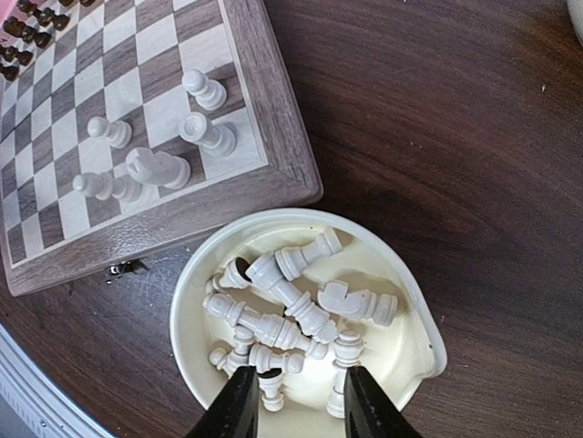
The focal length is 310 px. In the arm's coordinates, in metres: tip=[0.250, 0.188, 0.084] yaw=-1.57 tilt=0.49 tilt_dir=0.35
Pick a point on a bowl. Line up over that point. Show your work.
Bowl: at (404, 353)
Spot straight below the gripper: (319, 333)
Gap right in the picture ≈ 0.043 m
Gap up in the picture ≈ -0.015 m
Picture right, in the arm's axes = (cos(yaw), sin(yaw)) = (cos(-1.57), sin(-1.57)) = (0.001, -1.000)
Picture up, in the arm's axes = (-sin(yaw), cos(yaw)) = (1.000, 0.001)
Move = gap right × picture right + gap up × picture up = 0.043 × (0.001, -1.000) + (-0.015) × (1.000, 0.001) = (-0.015, -0.043) m
Target = tip + move = (0.250, 0.188) + (-0.015, -0.043) = (0.235, 0.145) m
Length of the move = √((-0.015)² + (-0.043)²) = 0.046 m
Already lined up (within 0.02 m)? 0.046 ≥ 0.02, so no
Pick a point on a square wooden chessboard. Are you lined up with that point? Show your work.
Square wooden chessboard: at (118, 61)
Spot straight below the gripper: (319, 333)
Gap right in the picture ≈ -0.128 m
Gap up in the picture ≈ 0.163 m
Picture right, in the arm's axes = (cos(yaw), sin(yaw)) = (cos(-1.57), sin(-1.57)) = (0.001, -1.000)
Picture up, in the arm's axes = (-sin(yaw), cos(yaw)) = (1.000, 0.001)
Move = gap right × picture right + gap up × picture up = -0.128 × (0.001, -1.000) + 0.163 × (1.000, 0.001) = (0.163, 0.128) m
Target = tip + move = (0.250, 0.188) + (0.163, 0.128) = (0.413, 0.316) m
Length of the move = √(0.163² + 0.128²) = 0.207 m
Lined up (within 0.02 m)? 0.207 ≥ 0.02, so no
